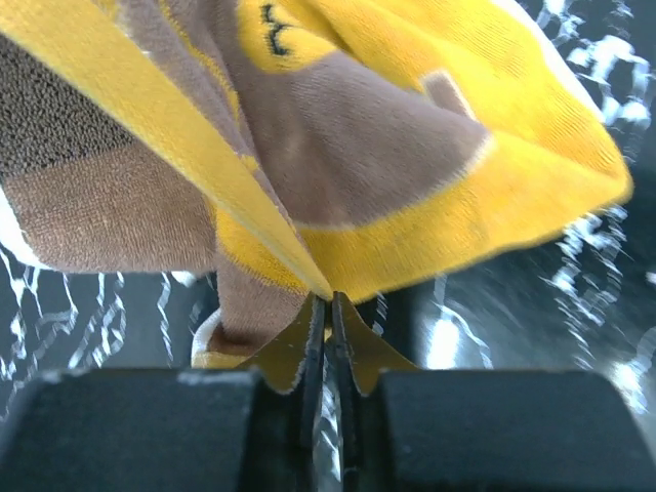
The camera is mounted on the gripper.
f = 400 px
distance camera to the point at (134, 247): 14.3 cm
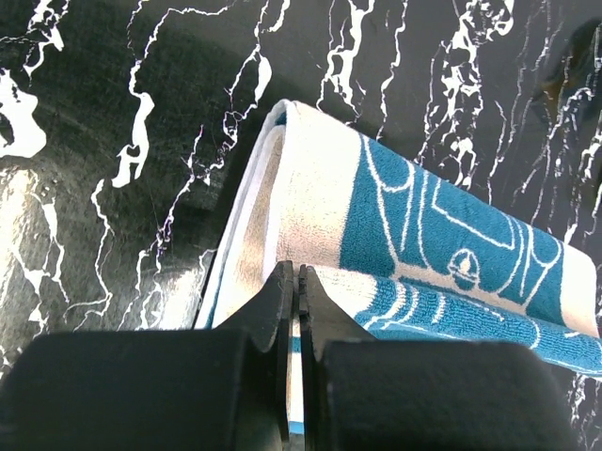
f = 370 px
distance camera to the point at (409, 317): 17.8 cm
